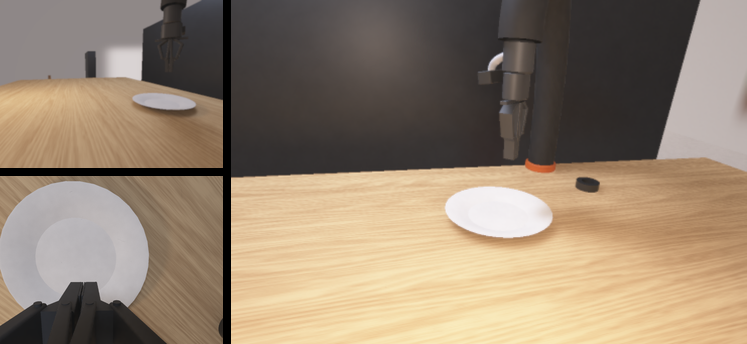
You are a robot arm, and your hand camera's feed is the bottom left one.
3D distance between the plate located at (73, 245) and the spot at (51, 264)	45 mm
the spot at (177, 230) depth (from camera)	264 mm
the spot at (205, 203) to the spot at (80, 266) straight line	212 mm
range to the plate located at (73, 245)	247 mm
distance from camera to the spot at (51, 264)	249 mm
